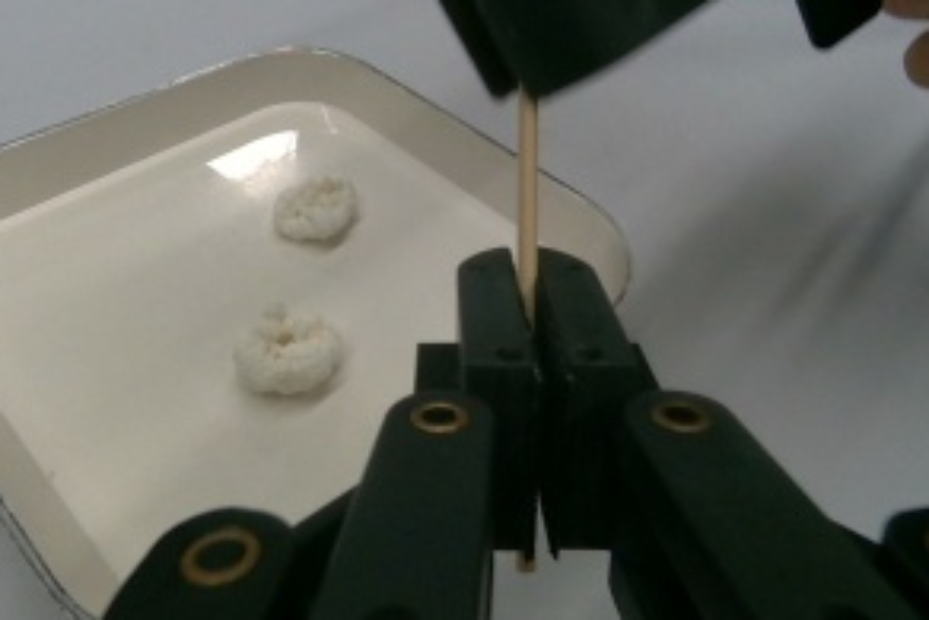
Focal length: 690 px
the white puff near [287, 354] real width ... 2.3 centimeters
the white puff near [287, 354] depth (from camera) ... 15.5 centimeters
